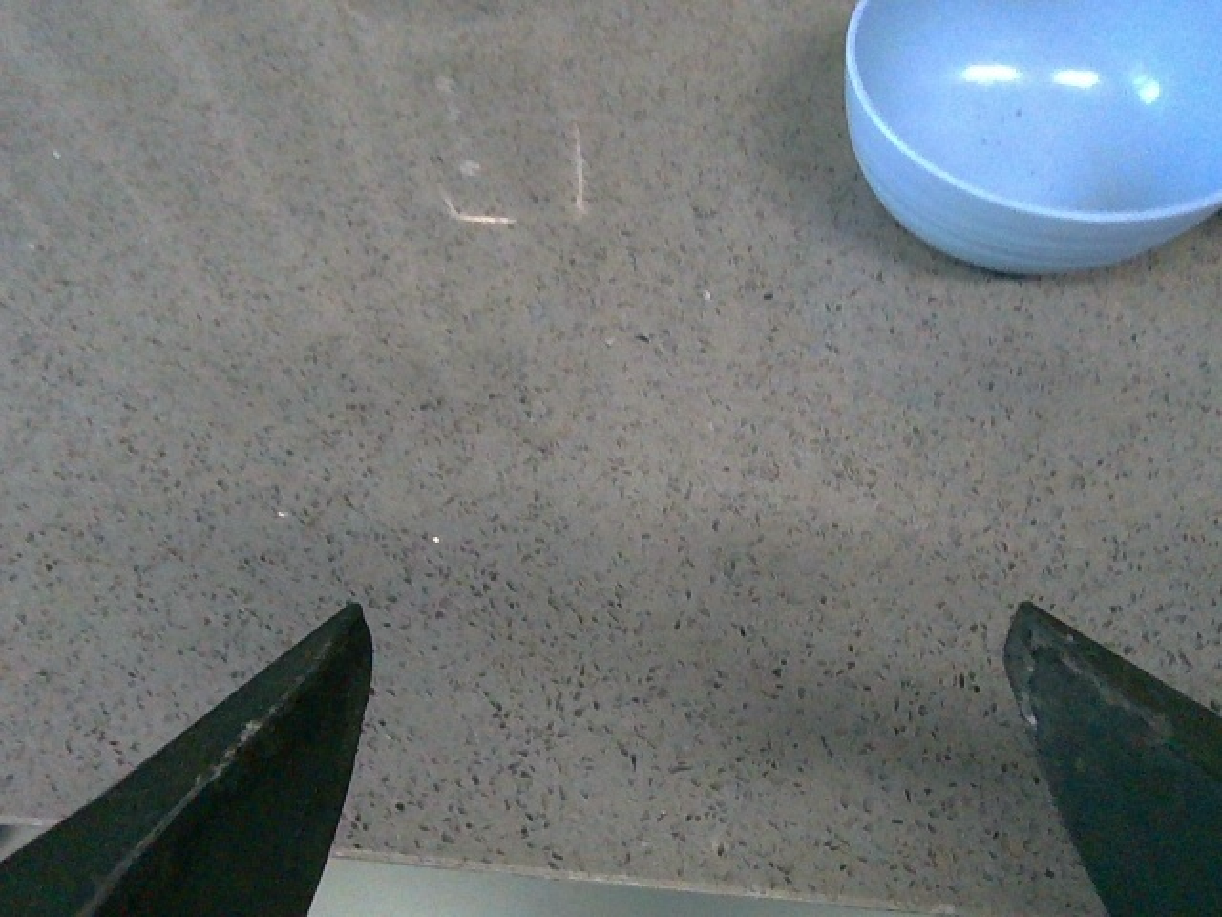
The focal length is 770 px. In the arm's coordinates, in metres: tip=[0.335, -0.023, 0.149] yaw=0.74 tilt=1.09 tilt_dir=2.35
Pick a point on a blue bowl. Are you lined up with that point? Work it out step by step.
Blue bowl: at (1037, 134)
Going straight down, the gripper lands at: (663, 790)
Error right in the picture ~ 0.145 m
Error up in the picture ~ 0.224 m
Picture right, in the arm's axes = (cos(yaw), sin(yaw)) = (cos(0.74), sin(0.74)) = (0.738, 0.674)
Picture up, in the arm's axes = (-sin(yaw), cos(yaw)) = (-0.674, 0.738)
Move = error right * picture right + error up * picture up = 0.145 * (0.738, 0.674) + 0.224 * (-0.674, 0.738) = (-0.044, 0.263) m
Target = tip + move = (0.335, -0.023) + (-0.044, 0.263) = (0.291, 0.240) m
Distance to move = sqrt((-0.044)**2 + 0.263**2) = 0.267 m
Lined up (within 0.02 m)? 0.267 >= 0.02, so no
